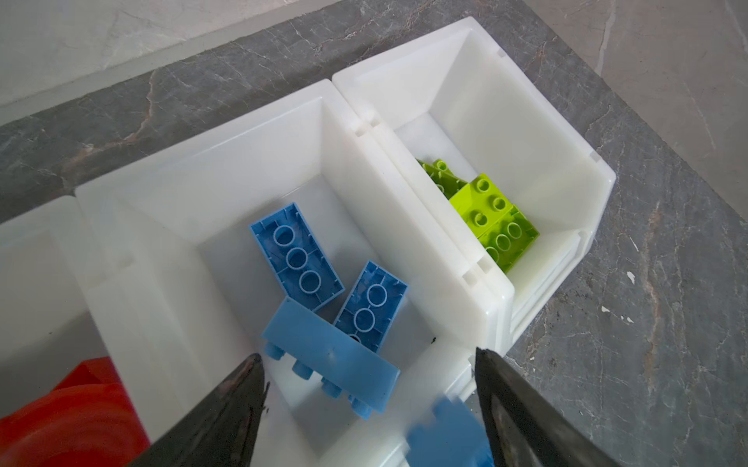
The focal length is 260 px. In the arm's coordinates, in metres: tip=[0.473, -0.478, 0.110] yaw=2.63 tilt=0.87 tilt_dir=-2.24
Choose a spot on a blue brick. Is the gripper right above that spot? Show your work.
Blue brick: at (367, 313)
Where the gripper would land: (361, 364)
Error right in the picture ≈ 0.009 m
Error up in the picture ≈ 0.023 m
Picture right, in the arm's axes = (cos(yaw), sin(yaw)) = (cos(2.63), sin(2.63)) = (-0.872, 0.490)
Picture up, in the arm's axes = (-sin(yaw), cos(yaw)) = (-0.490, -0.872)
Move = error right × picture right + error up × picture up = 0.009 × (-0.872, 0.490) + 0.023 × (-0.490, -0.872) = (-0.019, -0.016) m
New position = tip + move = (0.473, -0.478) + (-0.019, -0.016) = (0.454, -0.494) m
Distance to move = √((-0.019)² + (-0.016)²) = 0.025 m
Lined up (within 0.02 m)? 0.025 ≥ 0.02, so no
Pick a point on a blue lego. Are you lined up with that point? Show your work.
Blue lego: at (307, 278)
Where the gripper would land: (361, 364)
Error right in the picture ≈ -0.029 m
Error up in the picture ≈ 0.043 m
Picture right, in the arm's axes = (cos(yaw), sin(yaw)) = (cos(2.63), sin(2.63)) = (-0.872, 0.490)
Picture up, in the arm's axes = (-sin(yaw), cos(yaw)) = (-0.490, -0.872)
Move = error right × picture right + error up × picture up = -0.029 × (-0.872, 0.490) + 0.043 × (-0.490, -0.872) = (0.004, -0.052) m
New position = tip + move = (0.473, -0.478) + (0.004, -0.052) = (0.477, -0.530) m
Distance to move = √(0.004² + (-0.052)²) = 0.052 m
Lined up (within 0.02 m)? 0.052 ≥ 0.02, so no
